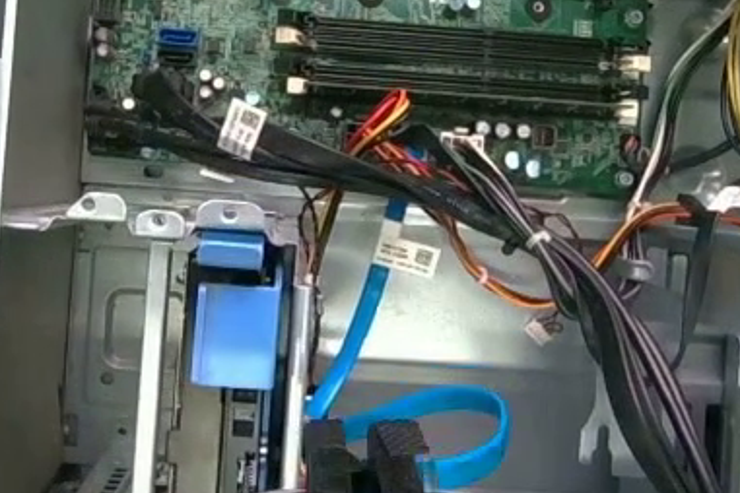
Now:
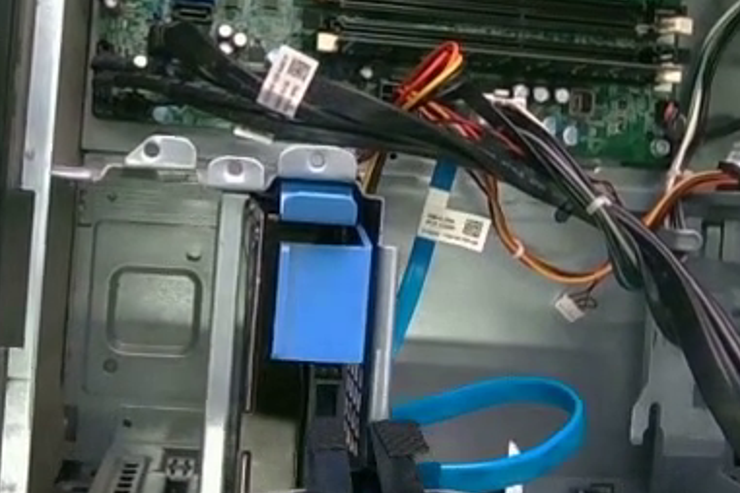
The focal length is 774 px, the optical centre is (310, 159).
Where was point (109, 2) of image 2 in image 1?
[101, 51]
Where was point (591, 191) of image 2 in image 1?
[532, 226]
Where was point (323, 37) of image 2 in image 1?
[292, 81]
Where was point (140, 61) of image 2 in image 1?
[129, 103]
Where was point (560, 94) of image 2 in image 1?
[522, 129]
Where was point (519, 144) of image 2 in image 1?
[465, 182]
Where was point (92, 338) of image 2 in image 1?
[91, 354]
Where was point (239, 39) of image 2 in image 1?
[218, 83]
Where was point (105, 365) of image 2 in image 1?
[103, 378]
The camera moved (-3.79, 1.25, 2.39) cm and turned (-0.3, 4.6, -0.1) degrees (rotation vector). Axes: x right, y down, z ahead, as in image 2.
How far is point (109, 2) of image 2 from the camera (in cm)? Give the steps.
Match in image 1: (101, 51)
Lens distortion: small
Corrected for the turn = (101, 51) rotated by (0.3, -4.6, 0.1) degrees = (33, 44)
Parallax in x = 33 - 109 = -76 px
Pixels from centre = 33 - 310 = -277 px
Depth = (focal length * move right - pixels from centre * move ahead) / parallax = (774 * (-3.79) - (-277) * 2.39) / (-76) = (-2933.46 - (-662.03)) / (-76) = -2271.43 / (-76) = 29.9 cm
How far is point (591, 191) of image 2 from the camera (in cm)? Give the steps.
Match in image 1: (532, 226)
Lens distortion: small
Corrected for the turn = (532, 226) rotated by (0.3, -4.6, 0.1) degrees = (466, 221)
Parallax in x = 466 - 591 = -125 px
Pixels from centre = 466 - 310 = 156 px
Depth = (focal length * move right - pixels from centre * move ahead) / parallax = (774 * (-3.79) - 156 * 2.39) / (-125) = (-2933.46 - 372.84) / (-125) = -3306.3 / (-125) = 26.5 cm
